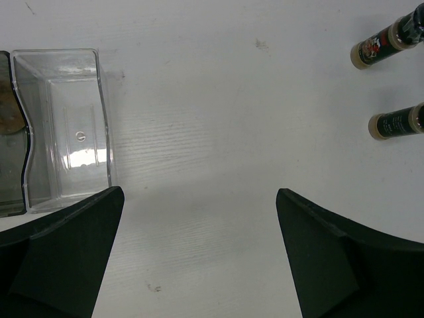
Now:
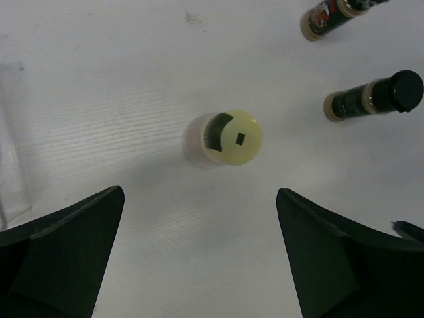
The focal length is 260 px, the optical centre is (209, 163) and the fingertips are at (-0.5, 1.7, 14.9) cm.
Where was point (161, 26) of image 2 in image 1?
[235, 49]
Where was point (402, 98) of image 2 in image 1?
out of view
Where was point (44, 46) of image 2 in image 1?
[142, 60]
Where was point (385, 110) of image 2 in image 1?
out of view
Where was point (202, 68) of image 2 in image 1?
[265, 87]
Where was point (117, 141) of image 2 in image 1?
[192, 141]
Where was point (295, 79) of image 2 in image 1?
[344, 101]
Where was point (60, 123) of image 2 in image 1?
[148, 122]
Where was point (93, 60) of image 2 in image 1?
[178, 73]
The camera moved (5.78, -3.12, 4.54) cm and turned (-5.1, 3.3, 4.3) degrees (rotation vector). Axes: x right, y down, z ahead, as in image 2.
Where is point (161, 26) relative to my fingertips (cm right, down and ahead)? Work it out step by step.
Match in image 1: (235, 49)
Lens distortion: small
Without the rotation = (235, 49) rotated by (5.1, -3.3, -4.3) degrees = (211, 19)
Disparity in x = 211 − 161 = 50 px
Pixels from centre = 211 − 209 = 2 px
Depth = (focal length × move right − pixels from centre × move ahead) ÷ disparity = (260 × 5.78 − 2 × 4.54) ÷ 50 = (1502.8 − 9.08) ÷ 50 = 1493.72 ÷ 50 = 29.9 cm
Right of the camera ≈ -5.6 cm
Down from the camera ≈ -16.0 cm
Offset = (right, down, depth) − fingertips = (-5.6, -16.0, 29.9) − (-0.5, 1.7, 14.9) = (-5.1, -17.7, 15.0) cm
Is that point where the fingertips would close? no
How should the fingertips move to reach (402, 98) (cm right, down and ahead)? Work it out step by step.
Match in image 1: out of view, so can't triangulate
Depth by eye ≈ 24.9 cm
Right of the camera ≈ 18.8 cm
Down from the camera ≈ -6.3 cm
Offset = (right, down, depth) − fingertips = (18.8, -6.3, 24.9) − (-0.5, 1.7, 14.9) = (19.3, -8.0, 10.0) cm
Is that point where the fingertips would close? no
